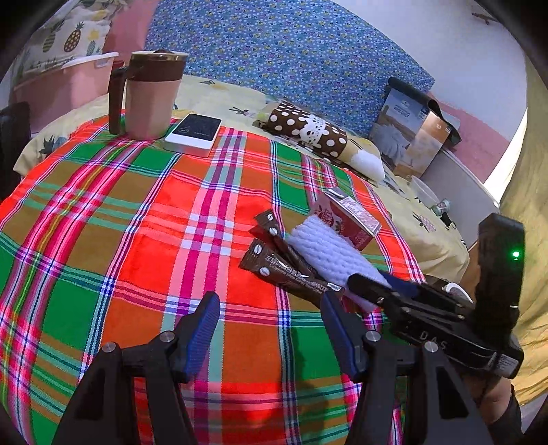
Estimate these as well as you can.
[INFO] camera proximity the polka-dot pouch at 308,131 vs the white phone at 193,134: The white phone.
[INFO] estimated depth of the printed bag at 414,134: 87.3 cm.
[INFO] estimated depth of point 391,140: 105.2 cm.
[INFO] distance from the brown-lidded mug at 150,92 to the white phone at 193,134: 9.7 cm.
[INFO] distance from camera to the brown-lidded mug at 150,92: 18.7 cm.
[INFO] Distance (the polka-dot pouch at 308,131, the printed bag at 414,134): 76.1 cm.
